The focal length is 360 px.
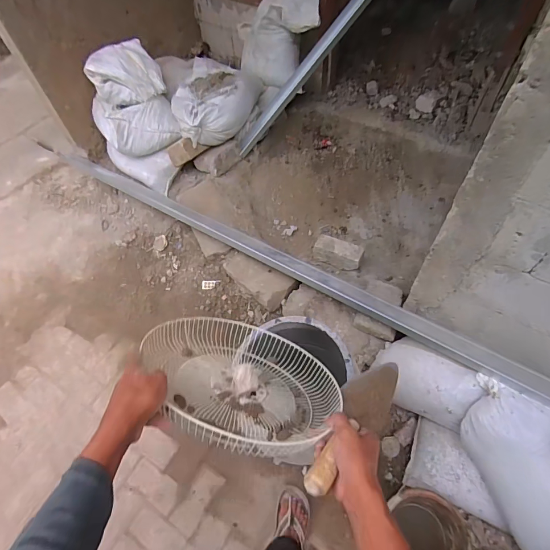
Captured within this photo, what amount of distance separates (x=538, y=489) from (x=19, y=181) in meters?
2.88

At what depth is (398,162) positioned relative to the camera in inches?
72.53

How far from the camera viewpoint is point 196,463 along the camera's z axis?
1313 millimetres

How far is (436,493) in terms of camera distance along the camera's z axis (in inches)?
42.44

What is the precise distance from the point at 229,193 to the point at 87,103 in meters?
0.84

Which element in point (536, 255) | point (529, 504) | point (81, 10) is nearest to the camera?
point (536, 255)

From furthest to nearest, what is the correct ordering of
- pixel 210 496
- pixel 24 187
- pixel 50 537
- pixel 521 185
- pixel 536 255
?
pixel 24 187, pixel 210 496, pixel 536 255, pixel 521 185, pixel 50 537

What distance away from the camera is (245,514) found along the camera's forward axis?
1.21m

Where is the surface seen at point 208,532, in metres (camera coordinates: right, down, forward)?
(-0.221, 0.852, 1.204)

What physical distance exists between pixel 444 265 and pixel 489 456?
0.56 m

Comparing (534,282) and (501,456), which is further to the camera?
(501,456)

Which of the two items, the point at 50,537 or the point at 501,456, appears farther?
the point at 501,456

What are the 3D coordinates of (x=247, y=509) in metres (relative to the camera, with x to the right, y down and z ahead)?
(-0.090, 0.784, 1.219)

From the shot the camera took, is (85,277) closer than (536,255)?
No

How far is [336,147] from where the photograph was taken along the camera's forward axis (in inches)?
76.54

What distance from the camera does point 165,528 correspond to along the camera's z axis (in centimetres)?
122.0

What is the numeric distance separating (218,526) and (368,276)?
1.07 m

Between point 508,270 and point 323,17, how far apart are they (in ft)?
4.73

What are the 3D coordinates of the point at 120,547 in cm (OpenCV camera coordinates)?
(-50.3, 88.6, 118.5)

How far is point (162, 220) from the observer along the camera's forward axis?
73.57 inches

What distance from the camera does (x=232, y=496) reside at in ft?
4.08

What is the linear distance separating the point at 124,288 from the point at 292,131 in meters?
1.20

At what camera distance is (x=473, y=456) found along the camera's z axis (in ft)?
3.54
